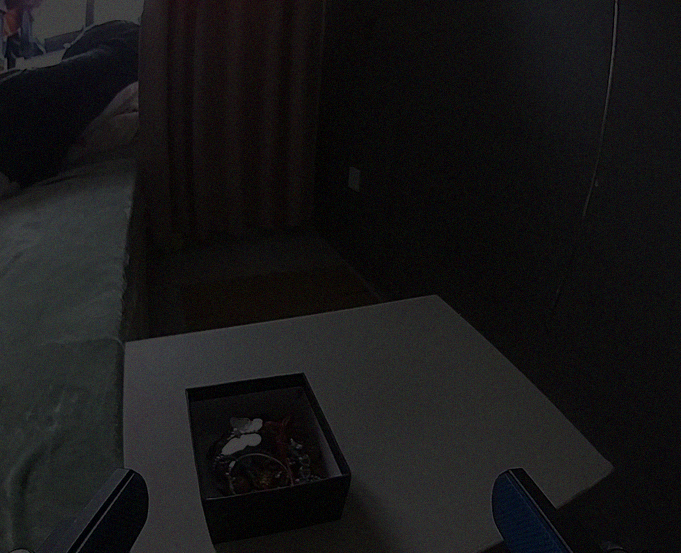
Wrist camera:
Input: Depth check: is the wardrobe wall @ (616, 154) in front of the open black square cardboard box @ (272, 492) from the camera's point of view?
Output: no
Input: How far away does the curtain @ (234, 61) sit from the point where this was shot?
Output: roughly 149.3 cm
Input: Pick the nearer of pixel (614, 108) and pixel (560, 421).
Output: pixel (560, 421)
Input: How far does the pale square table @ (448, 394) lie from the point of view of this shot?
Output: roughly 41.5 cm
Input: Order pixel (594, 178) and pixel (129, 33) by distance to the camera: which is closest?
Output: pixel (594, 178)
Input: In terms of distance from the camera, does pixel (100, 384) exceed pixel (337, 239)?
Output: no
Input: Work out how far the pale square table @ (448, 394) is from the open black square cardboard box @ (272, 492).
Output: roughly 24.3 cm
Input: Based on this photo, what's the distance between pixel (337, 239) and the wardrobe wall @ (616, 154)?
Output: roughly 133.5 cm
